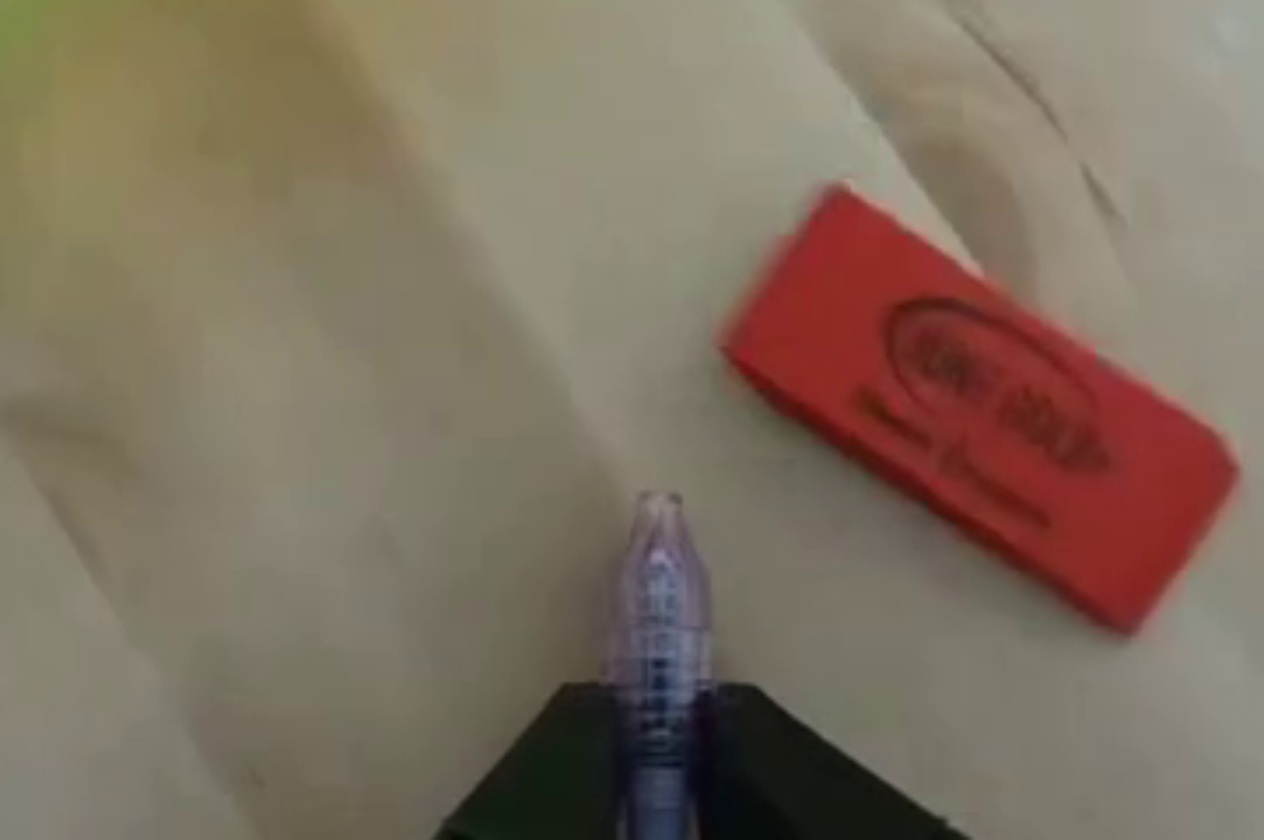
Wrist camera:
### If the camera pans left, will the red eraser drift toward the middle of the frame? Answer in JSON.
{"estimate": "no"}

### If the image were rotated by four quarter turns, would the red eraser sit on the left or right? Answer in JSON.
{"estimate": "right"}

